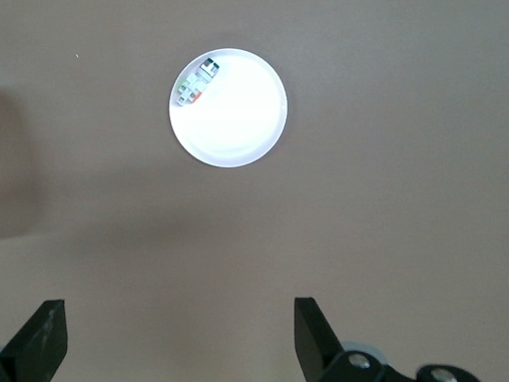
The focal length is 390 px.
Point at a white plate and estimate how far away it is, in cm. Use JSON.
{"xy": [230, 127], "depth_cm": 62.5}
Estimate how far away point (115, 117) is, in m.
0.64
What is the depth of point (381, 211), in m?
0.64
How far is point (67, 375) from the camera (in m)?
0.71
